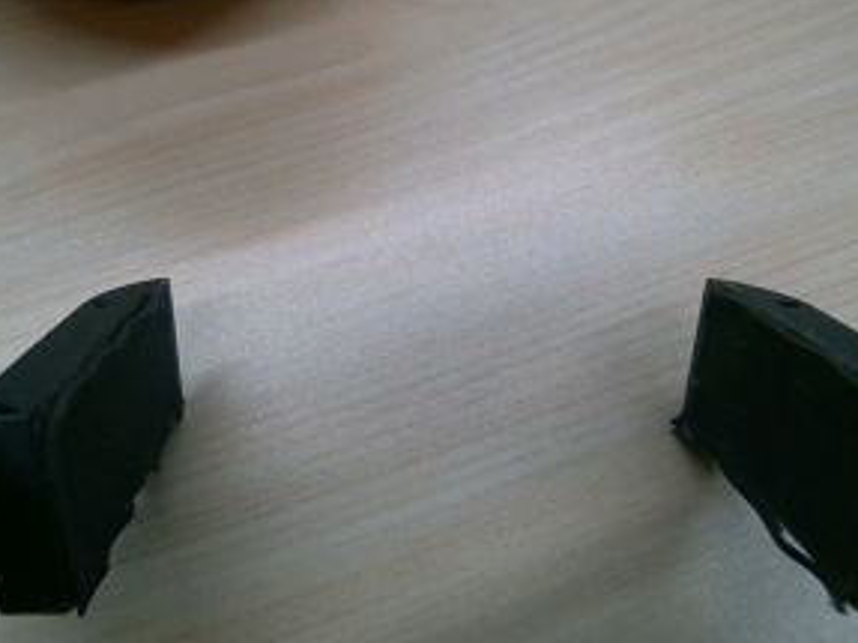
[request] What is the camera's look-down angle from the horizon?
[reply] Approx. 66°
